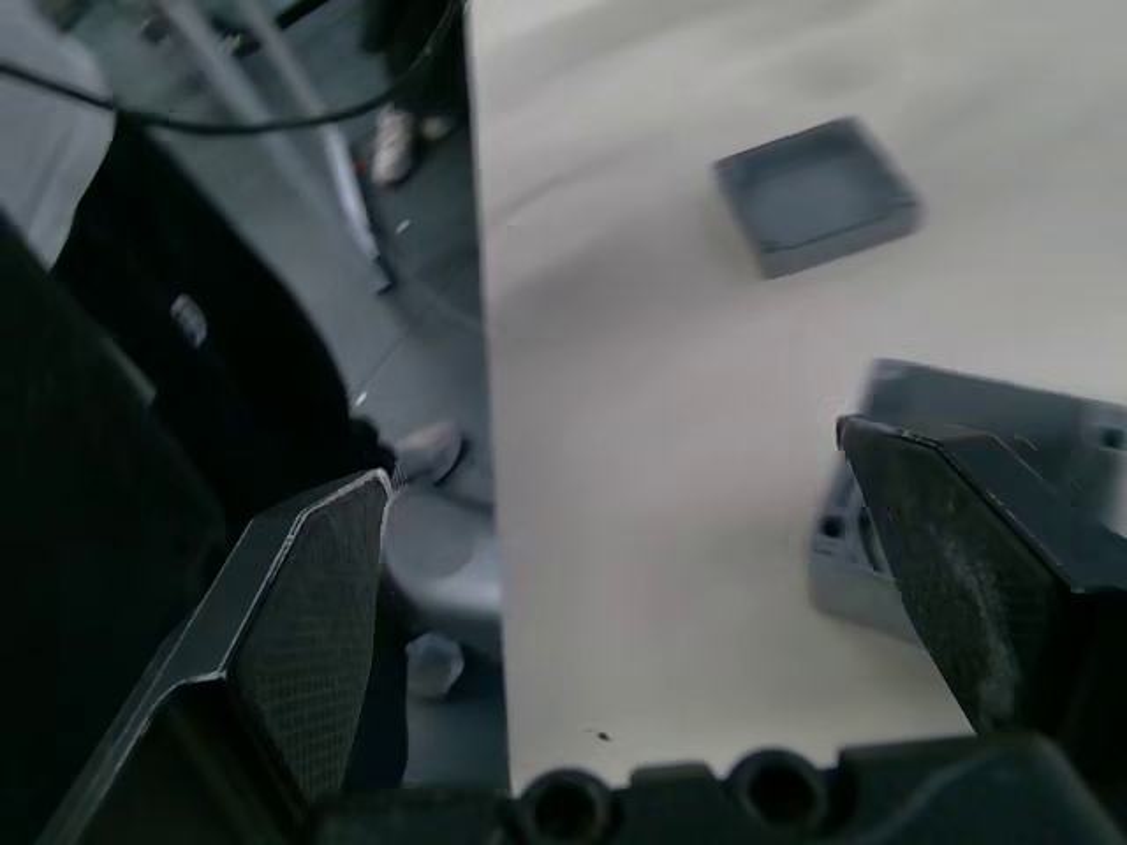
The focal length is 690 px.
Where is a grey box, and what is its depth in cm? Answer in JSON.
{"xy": [816, 194], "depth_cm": 33.6}
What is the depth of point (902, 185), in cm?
32.1
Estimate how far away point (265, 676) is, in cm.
6.5
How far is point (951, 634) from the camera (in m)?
0.08
